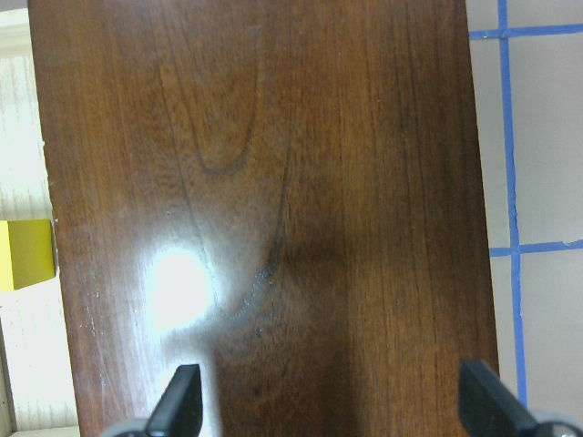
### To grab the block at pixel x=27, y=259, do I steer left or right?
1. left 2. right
1.

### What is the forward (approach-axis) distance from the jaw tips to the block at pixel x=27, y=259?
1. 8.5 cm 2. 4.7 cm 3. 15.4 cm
3.

